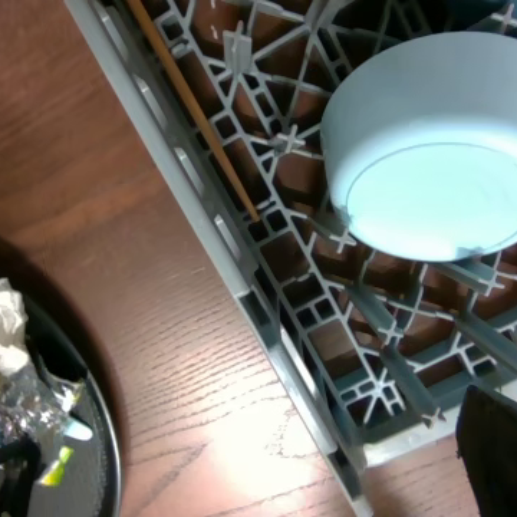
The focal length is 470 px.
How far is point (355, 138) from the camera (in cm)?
20.7
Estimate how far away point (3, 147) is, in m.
0.317
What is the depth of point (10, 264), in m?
0.333
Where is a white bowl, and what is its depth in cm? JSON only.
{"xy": [450, 117], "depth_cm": 18.3}
